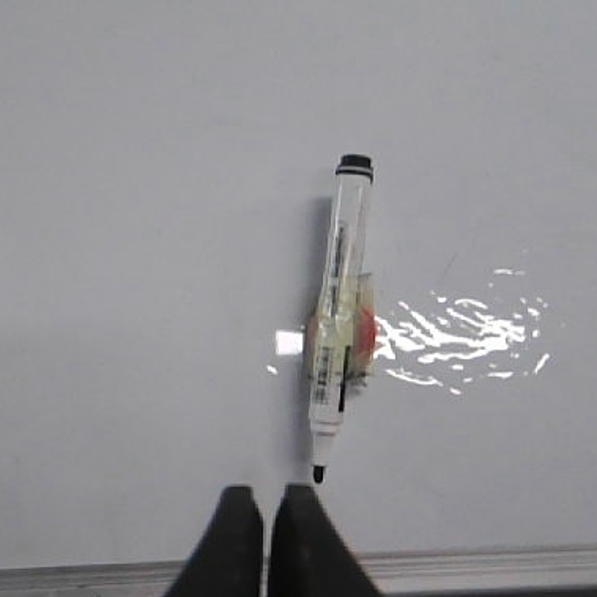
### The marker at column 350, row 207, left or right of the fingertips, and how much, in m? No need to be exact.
0.04 m to the right

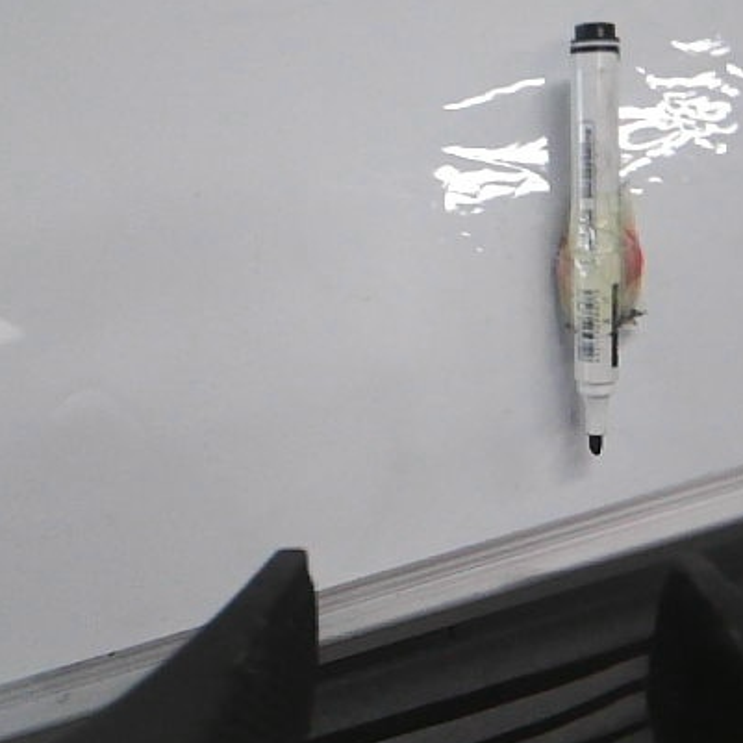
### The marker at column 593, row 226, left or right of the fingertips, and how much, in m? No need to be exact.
0.04 m to the right

